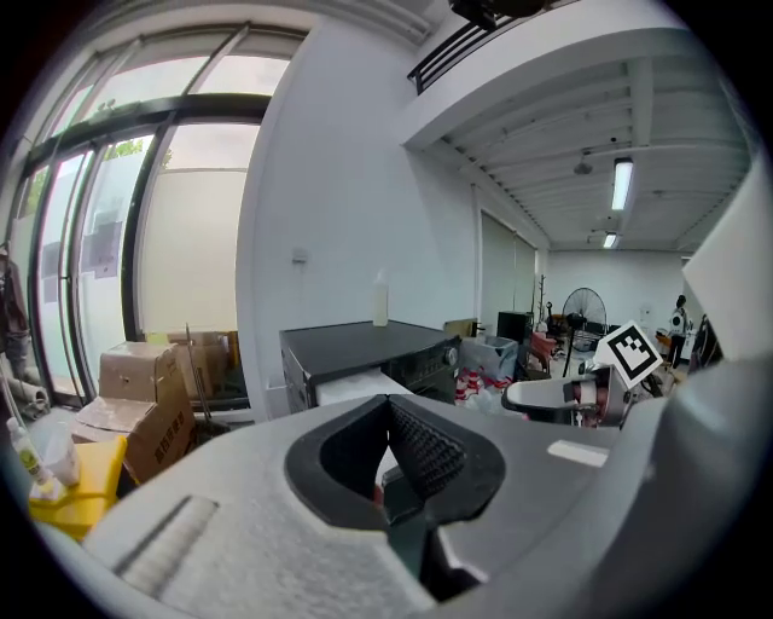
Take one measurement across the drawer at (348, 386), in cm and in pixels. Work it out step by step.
Actual size ≈ 18.1 cm
Edge pixels: (315, 391), (396, 381)
Size in pixels = √((396 − 315)² + (391 − 381)²) = 82 px
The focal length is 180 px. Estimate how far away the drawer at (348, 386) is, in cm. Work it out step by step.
Distance = focal length × actual size / size in pixels = 180 × 18.1 / 82 = 39.7 cm
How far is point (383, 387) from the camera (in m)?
0.39
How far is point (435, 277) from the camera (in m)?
1.65
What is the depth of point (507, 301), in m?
2.91
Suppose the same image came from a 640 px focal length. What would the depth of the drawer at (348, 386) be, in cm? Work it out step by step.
Distance = focal length × actual size / size in pixels = 640 × 18.1 / 82 = 141.3 cm
